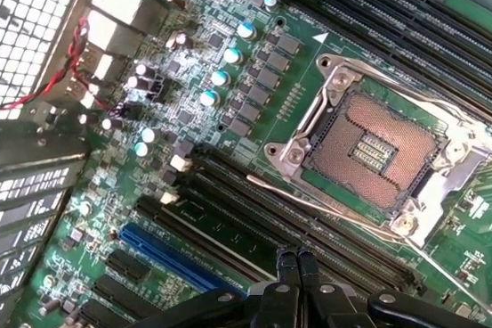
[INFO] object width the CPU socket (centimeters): 6.0
